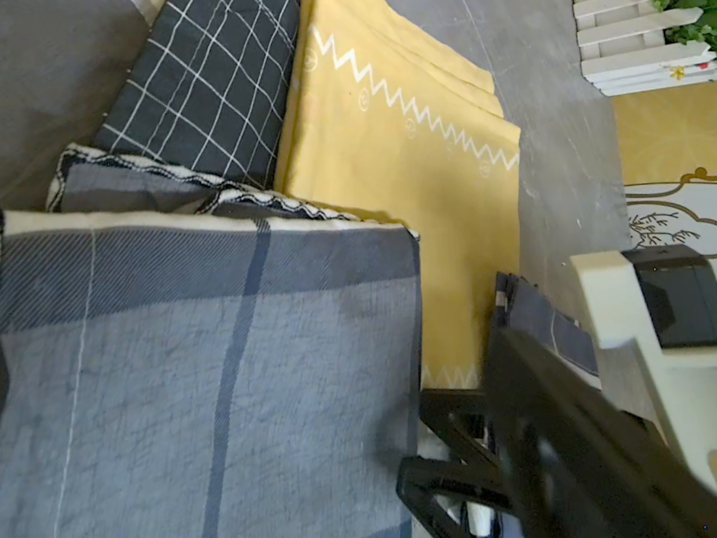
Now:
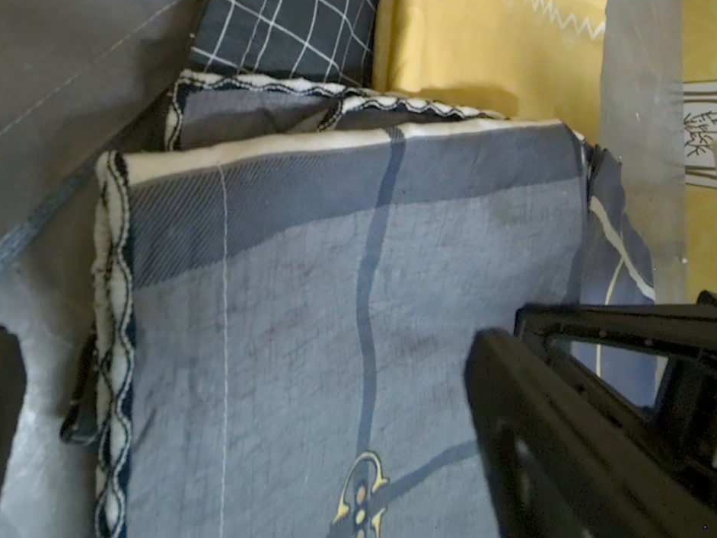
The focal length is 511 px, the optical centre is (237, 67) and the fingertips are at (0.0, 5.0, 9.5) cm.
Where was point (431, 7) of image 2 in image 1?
[329, 126]
